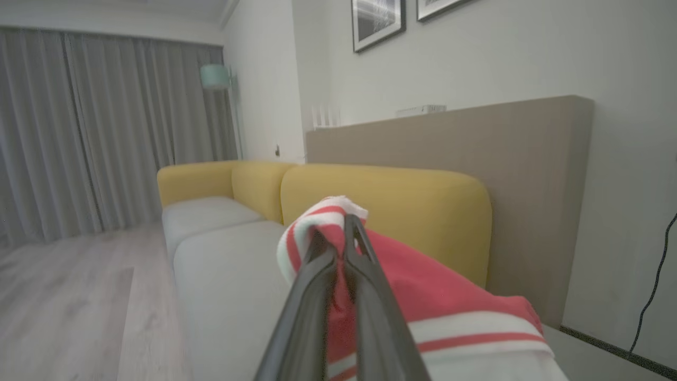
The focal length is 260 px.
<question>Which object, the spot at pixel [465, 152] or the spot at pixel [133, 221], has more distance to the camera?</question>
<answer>spot at pixel [133, 221]</answer>
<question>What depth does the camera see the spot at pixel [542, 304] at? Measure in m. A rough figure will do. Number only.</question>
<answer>0.8</answer>
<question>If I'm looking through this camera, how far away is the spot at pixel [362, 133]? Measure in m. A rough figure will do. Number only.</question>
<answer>1.4</answer>
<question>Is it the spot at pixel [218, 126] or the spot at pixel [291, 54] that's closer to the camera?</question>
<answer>spot at pixel [291, 54]</answer>
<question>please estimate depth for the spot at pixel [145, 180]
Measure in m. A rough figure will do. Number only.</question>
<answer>3.0</answer>
